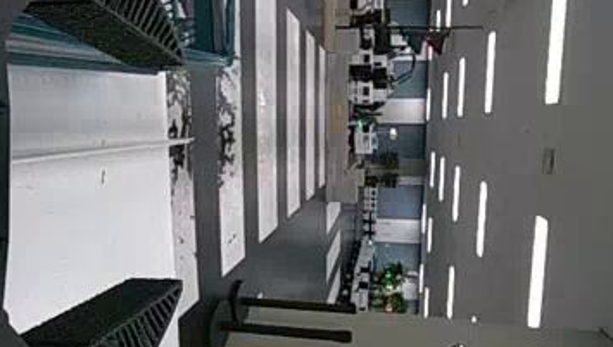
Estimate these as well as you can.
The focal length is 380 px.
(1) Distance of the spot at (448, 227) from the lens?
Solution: Approximately 355.8 inches.
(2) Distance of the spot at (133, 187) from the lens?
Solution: Approximately 20.3 inches.
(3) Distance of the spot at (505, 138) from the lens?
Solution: Approximately 199.7 inches.
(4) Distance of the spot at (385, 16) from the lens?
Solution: Approximately 357.4 inches.
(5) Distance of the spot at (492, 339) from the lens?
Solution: Approximately 102.3 inches.
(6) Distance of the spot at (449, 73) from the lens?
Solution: Approximately 374.9 inches.
